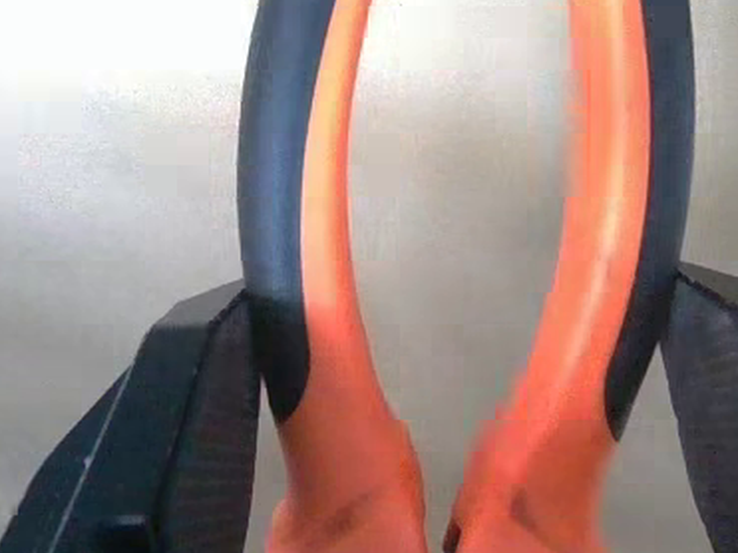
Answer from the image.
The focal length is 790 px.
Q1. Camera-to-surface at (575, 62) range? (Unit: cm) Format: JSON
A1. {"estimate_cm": 8.8}

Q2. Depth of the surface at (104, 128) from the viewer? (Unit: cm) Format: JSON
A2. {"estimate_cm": 15.8}

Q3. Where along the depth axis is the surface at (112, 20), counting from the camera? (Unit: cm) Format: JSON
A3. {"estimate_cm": 16.2}

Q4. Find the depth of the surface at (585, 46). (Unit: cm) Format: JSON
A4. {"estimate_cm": 8.6}

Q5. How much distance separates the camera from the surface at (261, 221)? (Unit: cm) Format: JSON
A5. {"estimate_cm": 8.4}

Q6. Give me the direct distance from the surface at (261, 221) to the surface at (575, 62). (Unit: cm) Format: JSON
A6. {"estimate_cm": 4.0}

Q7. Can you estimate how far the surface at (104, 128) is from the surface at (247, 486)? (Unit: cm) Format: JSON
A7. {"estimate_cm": 9.7}

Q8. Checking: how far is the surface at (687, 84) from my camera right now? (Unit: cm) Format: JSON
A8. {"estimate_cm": 8.6}

